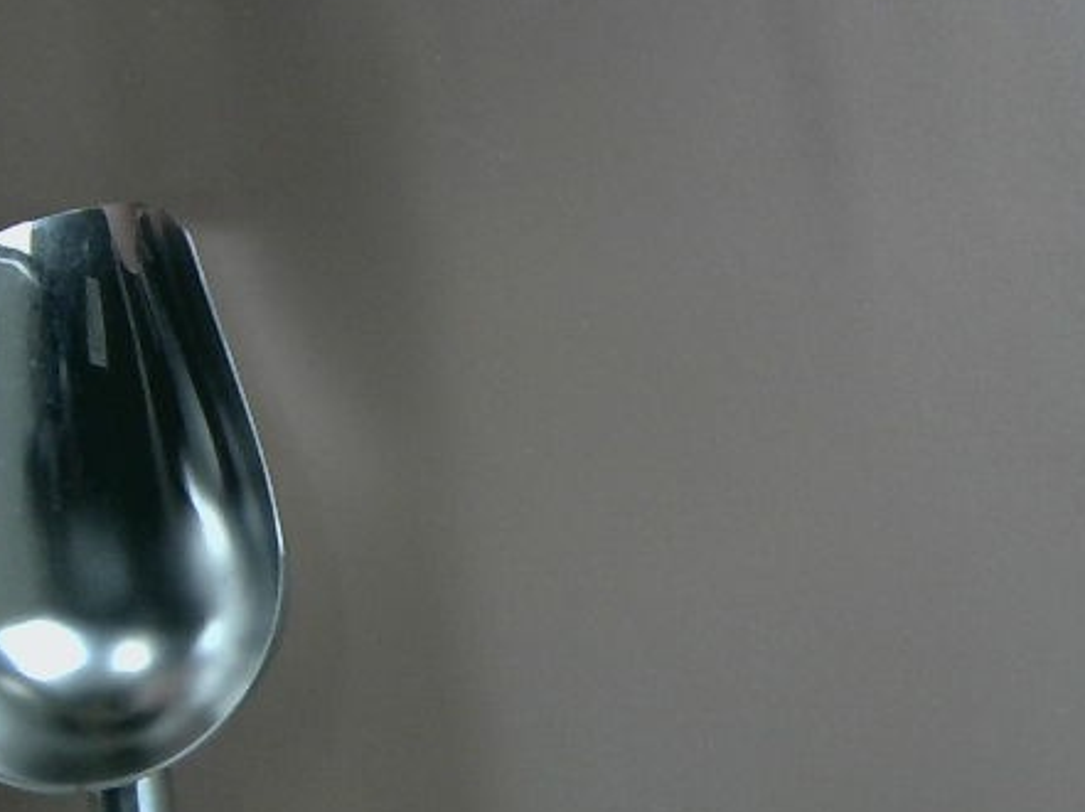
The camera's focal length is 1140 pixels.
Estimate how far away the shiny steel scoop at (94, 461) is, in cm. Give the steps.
Actual size ≈ 14.9 cm
Edge pixels: (79, 787), (106, 207)
Size in pixels = sqrt((106 - 79)^2 + (787 - 207)^2) = 581 px
Depth = focal length * actual size / size in pixels = 1140 * 14.9 / 581 = 29.2 cm
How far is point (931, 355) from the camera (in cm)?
33.4
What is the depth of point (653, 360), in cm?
33.0
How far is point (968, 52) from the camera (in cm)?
33.2
